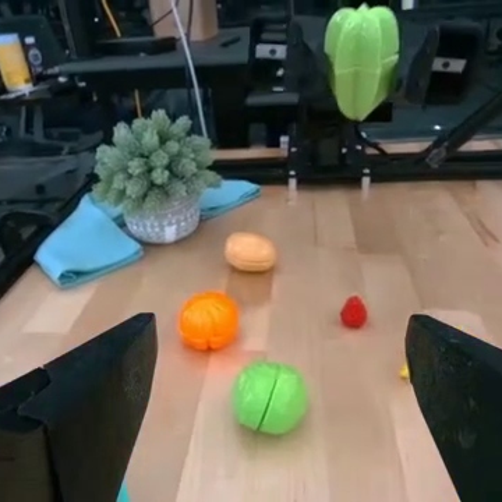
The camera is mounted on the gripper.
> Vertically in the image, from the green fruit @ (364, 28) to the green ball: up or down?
down
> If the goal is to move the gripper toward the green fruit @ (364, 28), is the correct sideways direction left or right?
right
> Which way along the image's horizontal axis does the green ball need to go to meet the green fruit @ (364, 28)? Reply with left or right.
right
